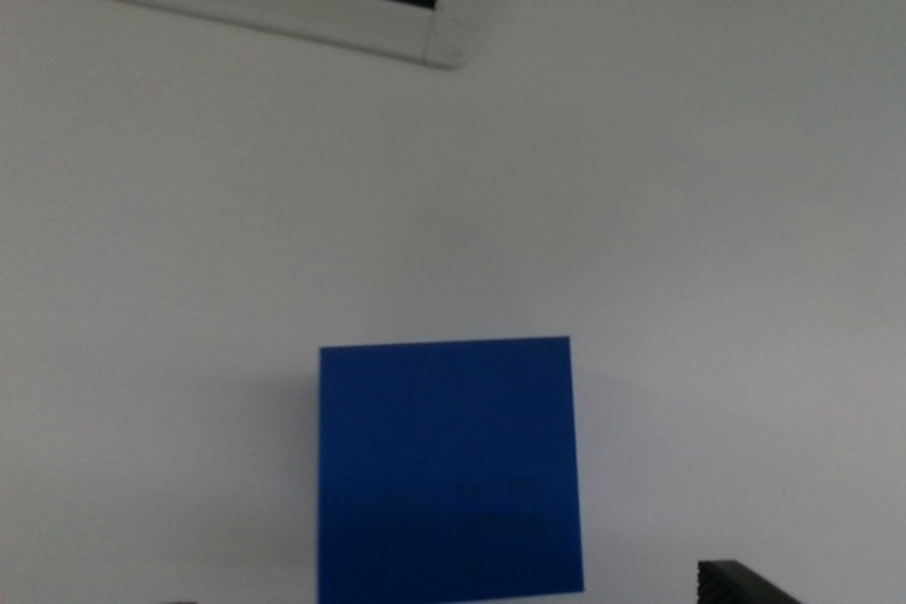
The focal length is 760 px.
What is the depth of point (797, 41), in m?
0.20
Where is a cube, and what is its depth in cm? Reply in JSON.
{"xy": [448, 467], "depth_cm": 14.2}
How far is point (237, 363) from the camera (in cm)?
19.0
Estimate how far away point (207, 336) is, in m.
0.19
